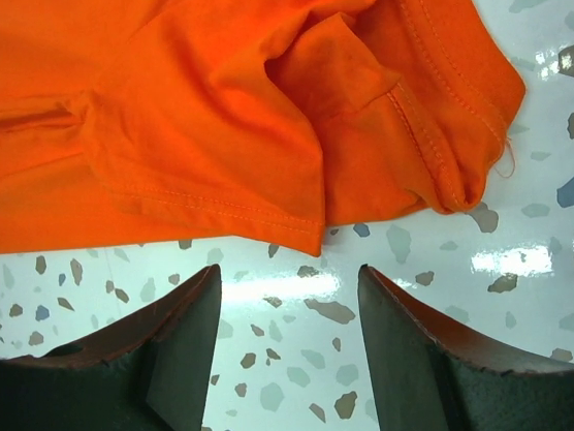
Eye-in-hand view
Query: Which has the larger distance to the camera, the surface at (343, 62) or the surface at (198, 284)?
Result: The surface at (343, 62).
Query: State how much farther from the camera the surface at (312, 8) is than the surface at (198, 297). A rough figure will do.
Result: 0.07 meters.
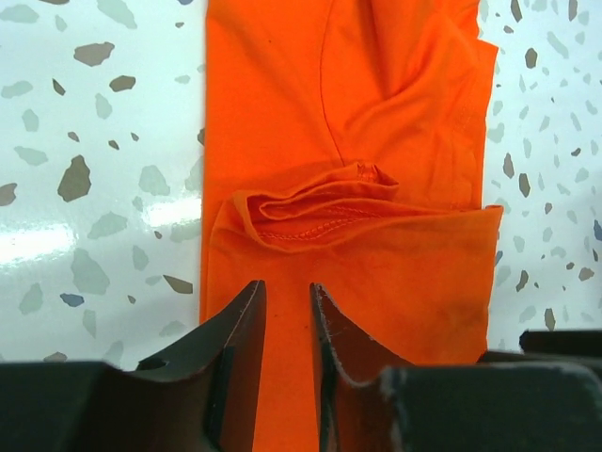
Query: Which has the larger distance to the camera, the surface at (321, 314) or the surface at (400, 179)?
Result: The surface at (400, 179).
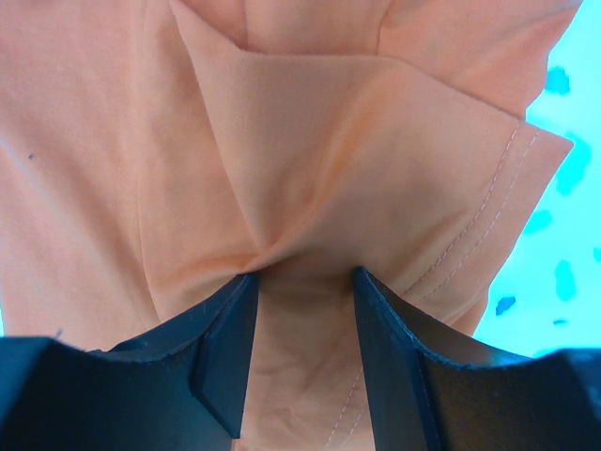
Query: Which has the larger distance to the camera, the surface at (141, 377) or the surface at (499, 281)?
Result: The surface at (499, 281).
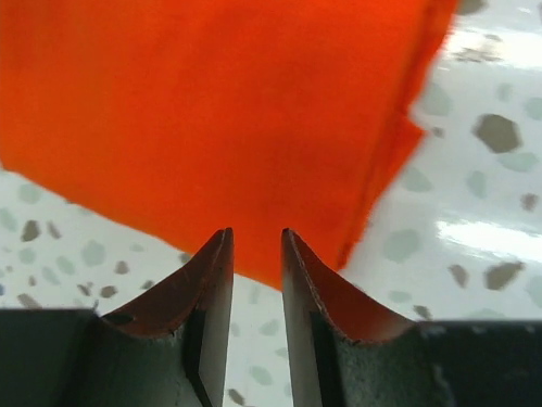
Query: Which has the larger distance to the camera, the surface at (248, 327) or the surface at (349, 53)?
Result: The surface at (248, 327).
